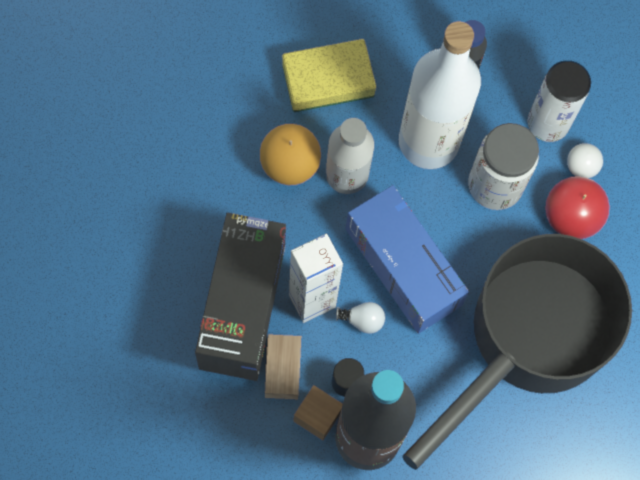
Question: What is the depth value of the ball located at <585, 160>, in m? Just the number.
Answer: 1.74

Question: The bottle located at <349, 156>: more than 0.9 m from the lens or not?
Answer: Yes

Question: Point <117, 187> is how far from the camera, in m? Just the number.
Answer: 1.75

